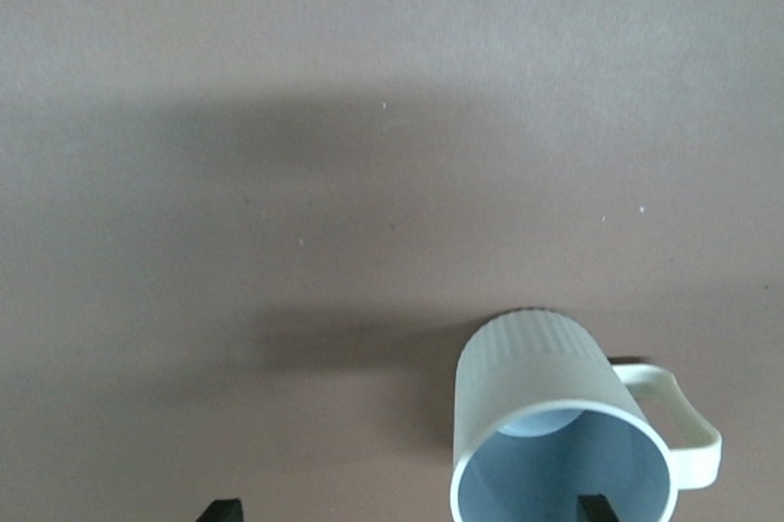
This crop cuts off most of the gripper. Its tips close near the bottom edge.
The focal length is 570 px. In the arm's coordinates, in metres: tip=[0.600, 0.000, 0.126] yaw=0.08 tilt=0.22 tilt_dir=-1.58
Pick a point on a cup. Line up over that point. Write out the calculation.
Cup: at (552, 429)
Going straight down, the gripper lands at: (430, 334)
Offset right in the picture ~ 0.063 m
Offset up in the picture ~ -0.053 m
Picture right, in the arm's axes = (cos(yaw), sin(yaw)) = (cos(0.08), sin(0.08)) = (0.997, 0.080)
Picture up, in the arm's axes = (-sin(yaw), cos(yaw)) = (-0.080, 0.997)
Move = offset right * picture right + offset up * picture up = 0.063 * (0.997, 0.080) + (-0.053) * (-0.080, 0.997) = (0.067, -0.048) m
New position = tip + move = (0.600, 0.000) + (0.067, -0.048) = (0.667, -0.048) m
Length of the move = sqrt(0.067**2 + (-0.048)**2) = 0.082 m
Lined up to begin with (within 0.02 m)? 0.082 >= 0.02, so no
